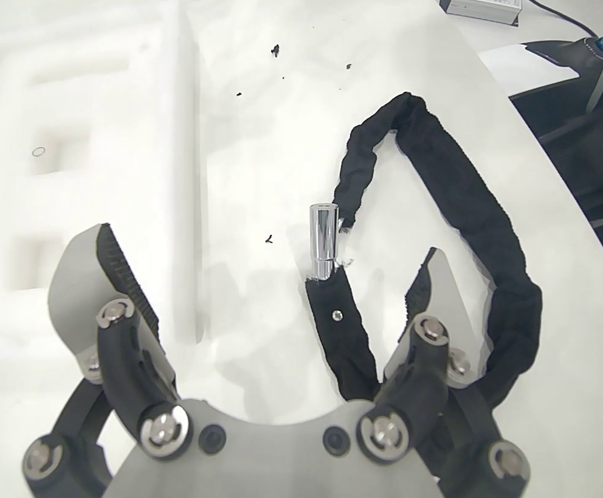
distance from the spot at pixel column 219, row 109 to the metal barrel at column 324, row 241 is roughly 17 cm
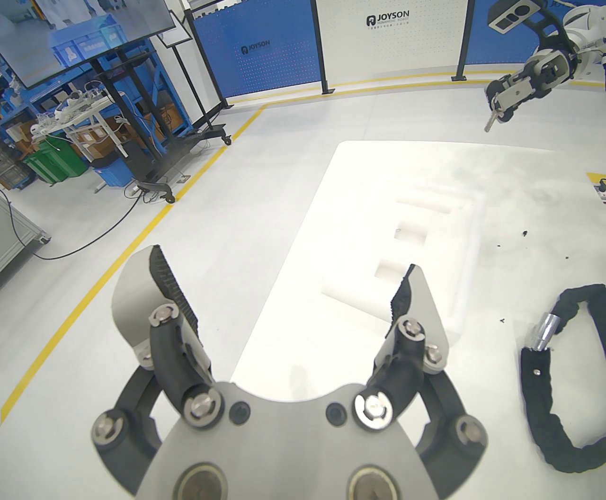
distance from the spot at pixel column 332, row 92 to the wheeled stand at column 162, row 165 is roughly 221 cm
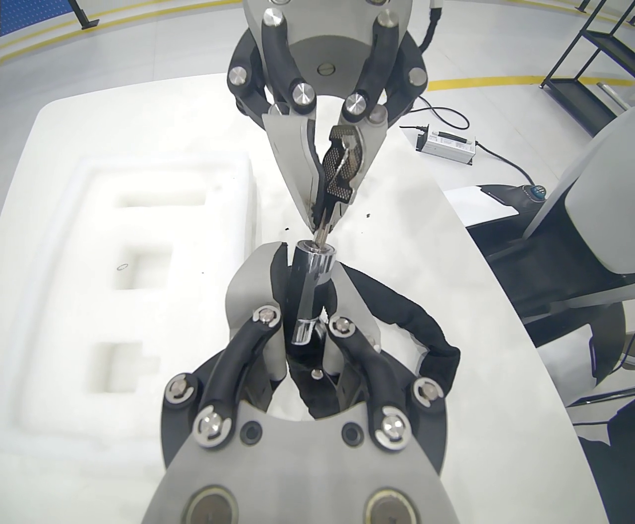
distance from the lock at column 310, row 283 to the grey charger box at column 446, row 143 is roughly 140 cm
